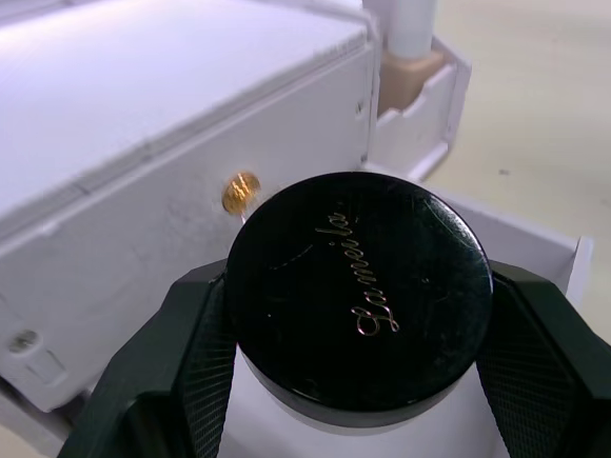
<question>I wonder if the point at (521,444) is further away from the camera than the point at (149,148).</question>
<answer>No.</answer>
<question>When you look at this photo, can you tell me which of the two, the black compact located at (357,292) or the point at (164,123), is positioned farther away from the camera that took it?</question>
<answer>The point at (164,123).</answer>
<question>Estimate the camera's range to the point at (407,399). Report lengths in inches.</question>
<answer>~2.6in.</answer>
